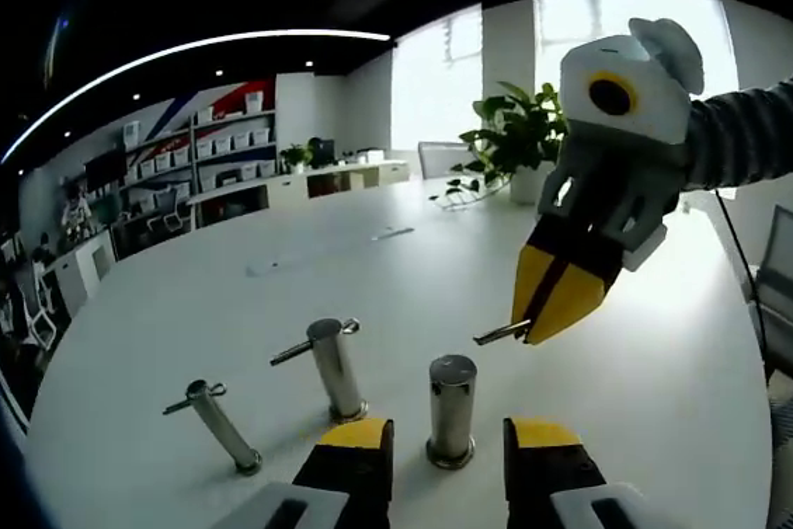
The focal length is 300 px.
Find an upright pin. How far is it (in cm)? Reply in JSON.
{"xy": [449, 409], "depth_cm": 11.8}
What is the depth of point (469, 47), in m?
2.518
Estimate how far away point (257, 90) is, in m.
3.543
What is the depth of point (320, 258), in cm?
41.0
